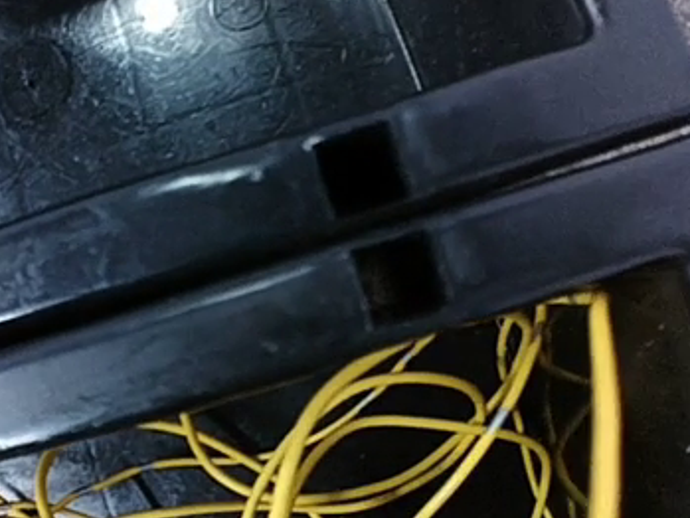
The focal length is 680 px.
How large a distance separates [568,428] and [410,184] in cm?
7.1

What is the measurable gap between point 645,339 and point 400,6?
88mm

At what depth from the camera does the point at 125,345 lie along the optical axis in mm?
53

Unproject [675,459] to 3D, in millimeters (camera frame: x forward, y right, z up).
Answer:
(66, 36, -21)

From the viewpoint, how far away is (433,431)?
0.130 metres

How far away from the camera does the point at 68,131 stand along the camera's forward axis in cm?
13.4

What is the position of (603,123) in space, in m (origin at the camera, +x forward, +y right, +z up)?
(0.055, 0.023, 0.012)

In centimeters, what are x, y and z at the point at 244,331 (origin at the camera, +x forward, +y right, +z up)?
(5.4, -0.8, -0.6)

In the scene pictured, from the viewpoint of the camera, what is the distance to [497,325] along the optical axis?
0.130 meters

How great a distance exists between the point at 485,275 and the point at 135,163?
0.322ft

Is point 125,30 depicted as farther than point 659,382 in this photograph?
Yes

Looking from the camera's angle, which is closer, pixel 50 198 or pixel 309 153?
pixel 309 153

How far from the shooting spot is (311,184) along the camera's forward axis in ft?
0.181

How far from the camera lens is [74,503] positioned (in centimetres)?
12.7

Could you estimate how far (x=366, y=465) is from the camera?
130mm

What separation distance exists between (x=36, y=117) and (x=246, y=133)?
0.047 m

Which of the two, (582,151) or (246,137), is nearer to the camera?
(582,151)

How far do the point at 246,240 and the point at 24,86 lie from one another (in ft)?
0.355

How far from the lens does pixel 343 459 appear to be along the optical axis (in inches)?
5.10

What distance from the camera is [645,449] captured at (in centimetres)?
7.3
